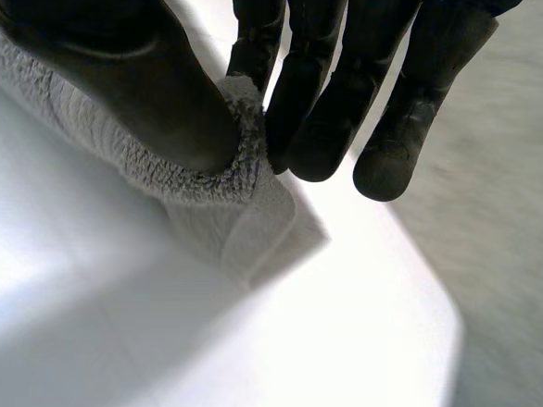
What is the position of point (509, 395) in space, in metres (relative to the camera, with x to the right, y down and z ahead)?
(0.404, 0.327, 0.624)

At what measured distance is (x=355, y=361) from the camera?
1.221 feet

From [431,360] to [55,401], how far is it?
456 mm

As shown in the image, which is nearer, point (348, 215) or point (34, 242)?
point (34, 242)

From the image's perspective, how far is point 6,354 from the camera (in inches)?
7.21

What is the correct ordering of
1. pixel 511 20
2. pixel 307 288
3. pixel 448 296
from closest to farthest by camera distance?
pixel 307 288
pixel 511 20
pixel 448 296

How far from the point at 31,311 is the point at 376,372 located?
0.332 meters

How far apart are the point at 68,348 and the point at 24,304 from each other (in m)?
0.034

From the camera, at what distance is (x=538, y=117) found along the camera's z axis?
0.507 m

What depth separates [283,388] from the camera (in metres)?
0.292

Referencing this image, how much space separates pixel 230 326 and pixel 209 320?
0.019 m

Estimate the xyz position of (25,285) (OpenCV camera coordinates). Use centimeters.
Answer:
(-14.0, 4.7, 20.4)

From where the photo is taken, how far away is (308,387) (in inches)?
12.22

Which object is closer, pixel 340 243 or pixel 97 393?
pixel 97 393

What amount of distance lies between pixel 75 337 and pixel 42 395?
32mm

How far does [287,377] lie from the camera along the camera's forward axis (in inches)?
11.81

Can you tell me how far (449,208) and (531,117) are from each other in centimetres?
17.4

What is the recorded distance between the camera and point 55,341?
20.0 cm

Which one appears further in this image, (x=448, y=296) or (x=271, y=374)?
(x=448, y=296)

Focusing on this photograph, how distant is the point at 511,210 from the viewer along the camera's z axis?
1.815 feet

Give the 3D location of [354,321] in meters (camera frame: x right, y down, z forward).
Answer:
(0.091, 0.130, 0.403)

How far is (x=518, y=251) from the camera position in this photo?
0.562 metres

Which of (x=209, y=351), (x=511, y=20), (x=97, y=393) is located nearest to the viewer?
(x=97, y=393)
